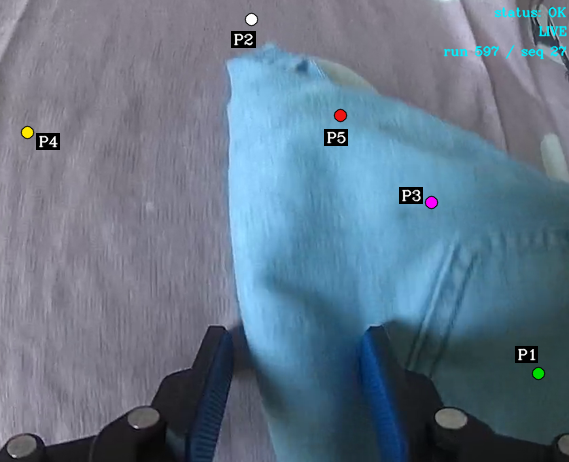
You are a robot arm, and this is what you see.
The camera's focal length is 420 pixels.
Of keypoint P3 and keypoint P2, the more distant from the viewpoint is keypoint P2.
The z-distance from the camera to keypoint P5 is 5 in.
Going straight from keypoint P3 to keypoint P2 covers 5 in.
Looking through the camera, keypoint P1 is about 5 in away.
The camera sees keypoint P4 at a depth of 5 in.
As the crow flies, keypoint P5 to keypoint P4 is 4 in.
